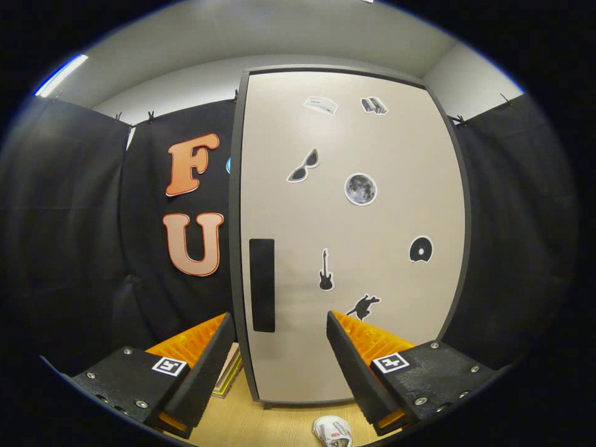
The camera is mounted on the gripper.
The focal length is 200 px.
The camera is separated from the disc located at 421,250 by 25.1 centimetres.
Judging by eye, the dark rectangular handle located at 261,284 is 25.1 centimetres from the camera.
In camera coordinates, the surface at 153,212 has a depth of 79.9 centimetres.
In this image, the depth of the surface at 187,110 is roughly 87.0 centimetres.
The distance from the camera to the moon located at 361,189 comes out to 25.5 centimetres.
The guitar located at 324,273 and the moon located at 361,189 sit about 13.4 centimetres from each other.
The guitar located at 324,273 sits 25.4 centimetres from the camera.
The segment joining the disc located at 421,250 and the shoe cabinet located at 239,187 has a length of 27.3 centimetres.
